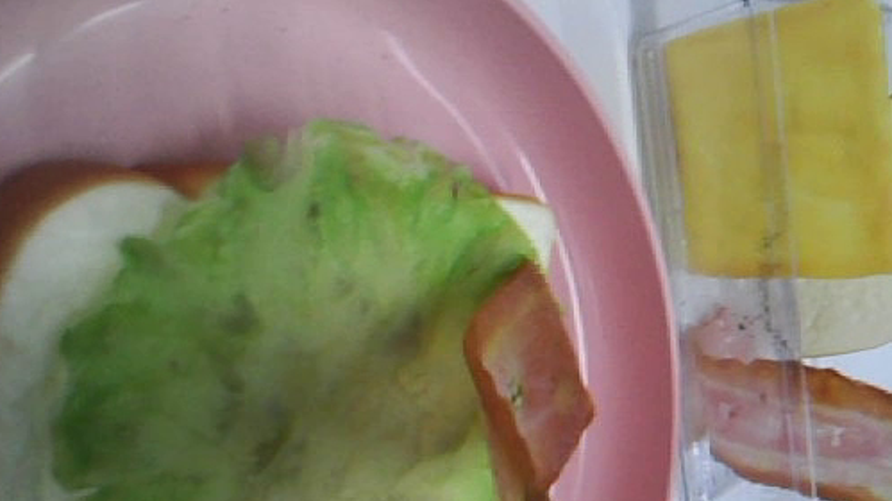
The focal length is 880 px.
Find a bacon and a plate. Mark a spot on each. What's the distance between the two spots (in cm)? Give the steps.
Bacon: at (875, 455), depth ≈ 27.1 cm
Plate: at (104, 56), depth ≈ 15.0 cm
Offset in the image plane ≈ 19.6 cm
Depth offset = 27.1 - 15.0 = 12.1 cm
Distance = sqrt(offset in the image plane^2 + depth offset^2) = sqrt(19.6^2 + 12.1^2) = 23.0 cm
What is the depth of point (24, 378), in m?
0.128
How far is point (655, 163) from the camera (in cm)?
30.4
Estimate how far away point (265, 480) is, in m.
0.152
